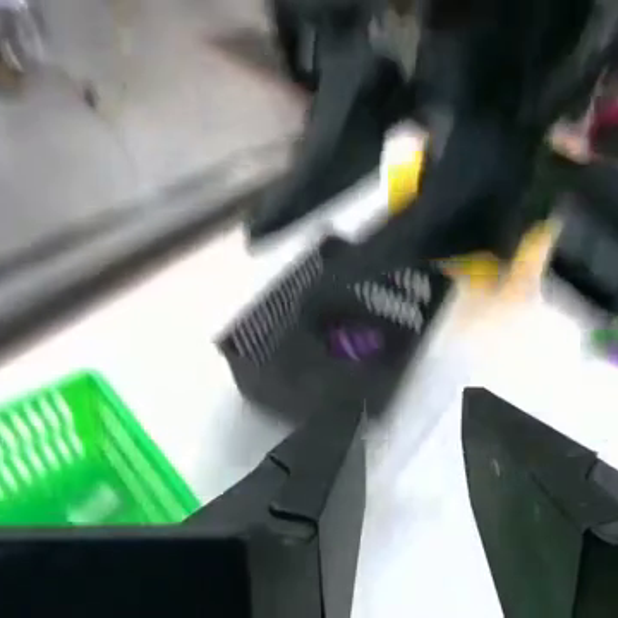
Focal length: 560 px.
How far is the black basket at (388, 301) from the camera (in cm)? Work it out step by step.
Physical span ≈ 11.6 cm
Edges: (266, 291), (406, 369)
Span in the image = √((406 − 266)² + (369 − 291)²) = 160 px
Distance = focal length × physical span / span in the image = 560 × 11.6 / 160 = 40.6 cm
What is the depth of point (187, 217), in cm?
194.1
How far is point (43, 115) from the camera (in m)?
2.30
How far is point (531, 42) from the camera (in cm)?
16.7
